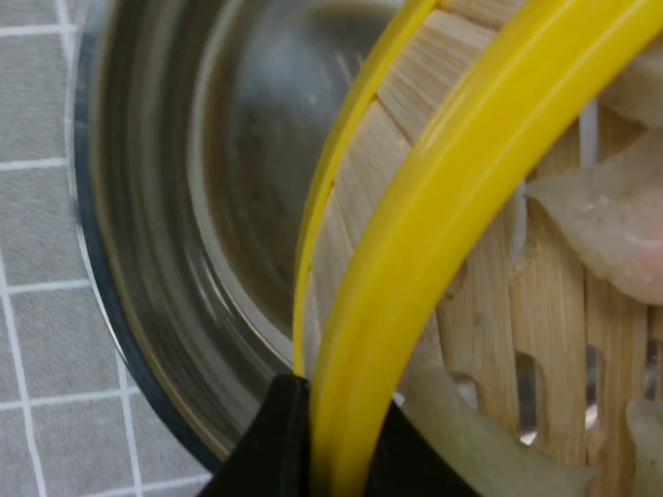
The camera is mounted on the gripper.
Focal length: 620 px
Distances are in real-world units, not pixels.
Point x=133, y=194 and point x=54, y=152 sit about 1.5 inches from each other.
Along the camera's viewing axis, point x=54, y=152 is 8.6 inches out.
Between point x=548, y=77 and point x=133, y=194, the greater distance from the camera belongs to point x=133, y=194.
